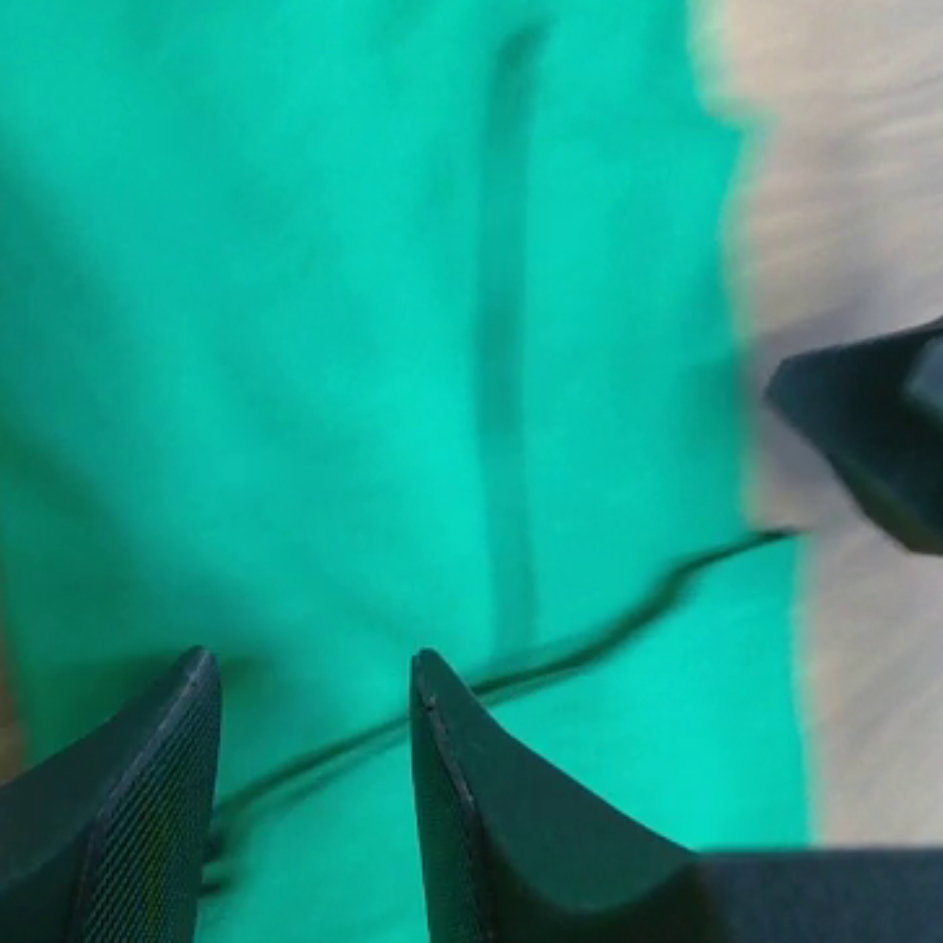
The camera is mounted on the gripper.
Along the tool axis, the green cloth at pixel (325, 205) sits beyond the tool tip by 0.081 meters.
